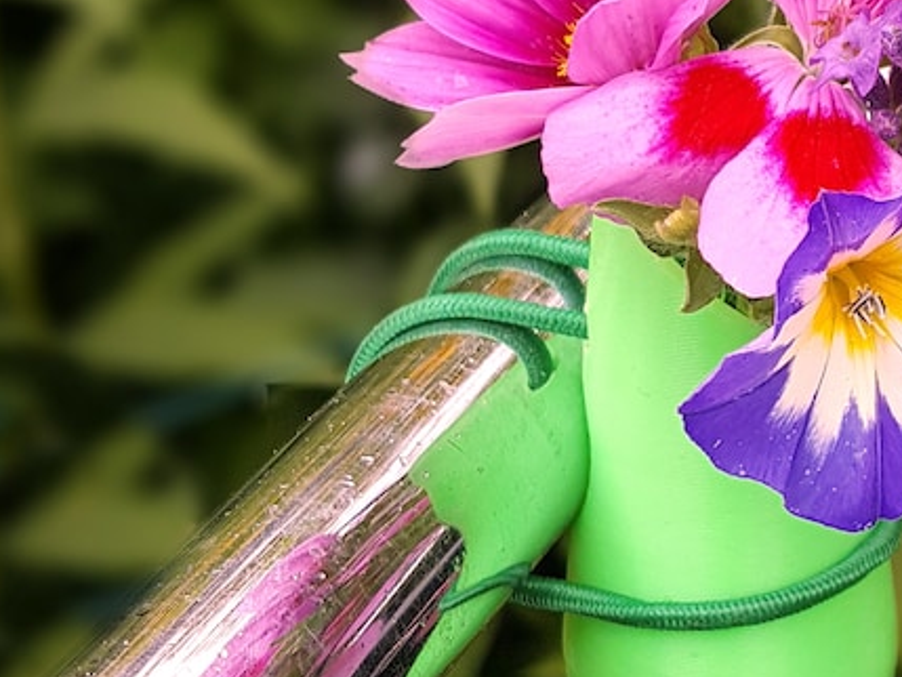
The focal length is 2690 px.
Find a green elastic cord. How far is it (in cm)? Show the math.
Pixel: (539, 366)
Edges: (438, 270), (749, 623)
Size in pixels = sqrt((749 - 438)^2 + (623 - 270)^2) = 470 px
Real size: about 4.4 cm
Depth = focal length * real size / size in pixels = 2690 * 4.4 / 470 = 25.2 cm
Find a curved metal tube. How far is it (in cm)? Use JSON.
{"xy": [289, 623], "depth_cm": 22.6}
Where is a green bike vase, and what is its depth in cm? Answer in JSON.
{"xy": [699, 547], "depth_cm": 25.1}
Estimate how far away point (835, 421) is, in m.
0.222
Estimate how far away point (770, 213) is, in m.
0.222
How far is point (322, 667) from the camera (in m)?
0.227
